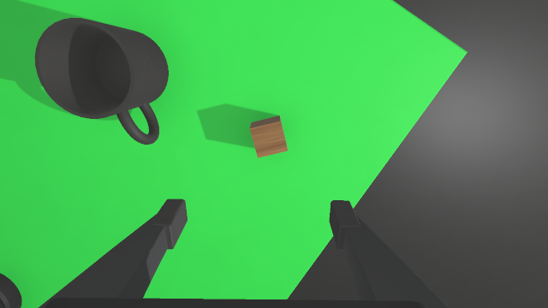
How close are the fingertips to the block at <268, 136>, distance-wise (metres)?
0.152 m

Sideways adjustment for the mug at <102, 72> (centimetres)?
left 17.0 cm

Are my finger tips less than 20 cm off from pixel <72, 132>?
no

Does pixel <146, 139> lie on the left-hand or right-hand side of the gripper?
left

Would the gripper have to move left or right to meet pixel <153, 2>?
left

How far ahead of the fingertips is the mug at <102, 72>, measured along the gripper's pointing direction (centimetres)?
18.0 cm

